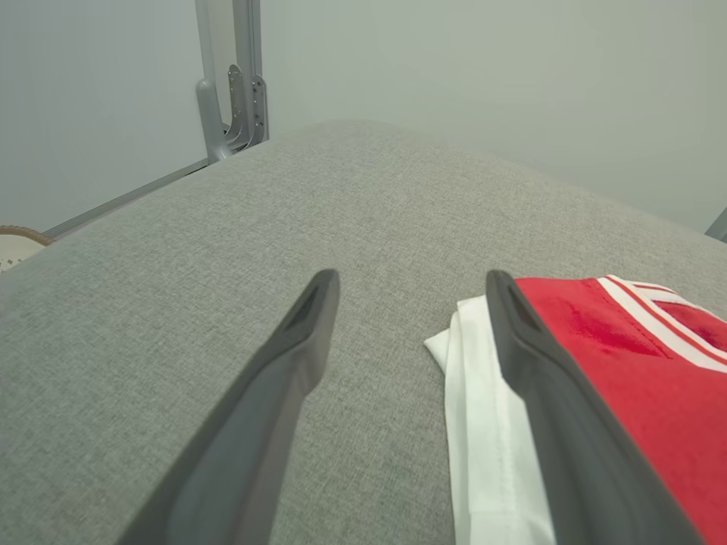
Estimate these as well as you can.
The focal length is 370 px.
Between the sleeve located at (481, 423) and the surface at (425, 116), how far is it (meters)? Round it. Around 0.68 m
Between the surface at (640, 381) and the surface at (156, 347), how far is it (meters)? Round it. Around 0.23 m
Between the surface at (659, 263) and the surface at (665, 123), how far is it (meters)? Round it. Around 0.44 m
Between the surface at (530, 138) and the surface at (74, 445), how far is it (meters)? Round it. Around 0.72 m
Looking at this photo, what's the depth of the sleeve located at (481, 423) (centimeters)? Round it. Around 16 cm
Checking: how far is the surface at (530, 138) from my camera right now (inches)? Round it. Around 25 in
